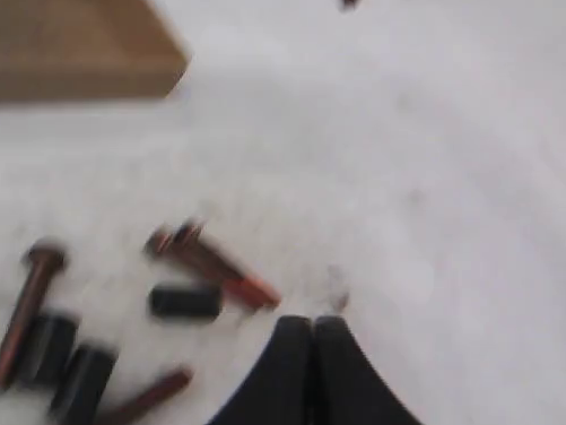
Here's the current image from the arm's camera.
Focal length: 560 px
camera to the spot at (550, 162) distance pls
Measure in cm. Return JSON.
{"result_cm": 61.8}
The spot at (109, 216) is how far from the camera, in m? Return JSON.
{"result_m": 0.288}
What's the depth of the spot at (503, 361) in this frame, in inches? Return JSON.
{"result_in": 15.3}
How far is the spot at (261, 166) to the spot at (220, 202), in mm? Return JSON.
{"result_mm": 50}
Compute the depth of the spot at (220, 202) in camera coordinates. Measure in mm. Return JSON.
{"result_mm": 333}
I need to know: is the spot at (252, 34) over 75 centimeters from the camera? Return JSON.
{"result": false}
